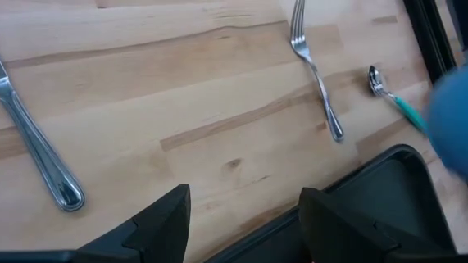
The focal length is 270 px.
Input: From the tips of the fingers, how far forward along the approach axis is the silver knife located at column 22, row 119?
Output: Looks like 0.100 m.
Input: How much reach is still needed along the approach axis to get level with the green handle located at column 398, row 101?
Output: 0.335 m ahead.
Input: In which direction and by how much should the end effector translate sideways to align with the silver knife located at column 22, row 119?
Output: About 0.163 m to the left.
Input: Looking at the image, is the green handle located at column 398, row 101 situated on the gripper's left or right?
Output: The answer is right.
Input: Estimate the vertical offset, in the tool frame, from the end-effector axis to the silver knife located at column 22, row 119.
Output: Just 0.009 m up.
